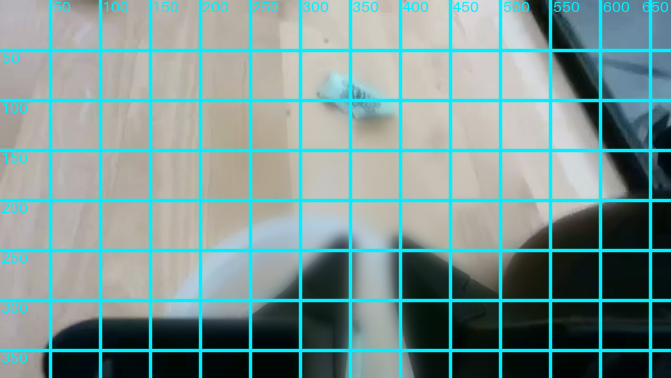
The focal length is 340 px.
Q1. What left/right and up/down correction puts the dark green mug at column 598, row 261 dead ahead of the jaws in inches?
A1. 3.9 right / 0.9 down

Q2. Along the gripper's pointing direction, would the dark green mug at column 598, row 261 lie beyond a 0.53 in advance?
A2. yes

